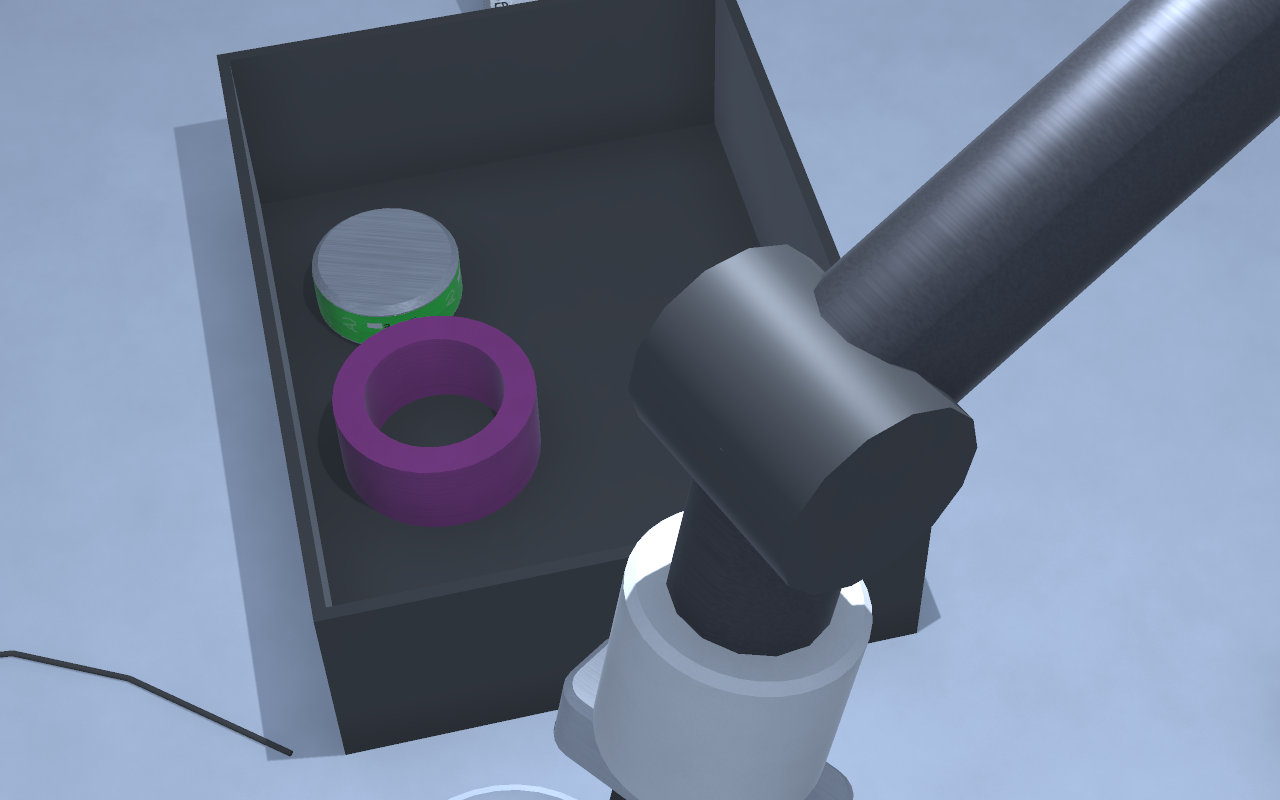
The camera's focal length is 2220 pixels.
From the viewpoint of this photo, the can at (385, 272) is 4 feet away.
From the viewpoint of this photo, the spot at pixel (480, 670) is 4 feet away.
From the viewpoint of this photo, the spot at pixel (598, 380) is 4 feet away.
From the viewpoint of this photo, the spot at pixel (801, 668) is 2 feet away.
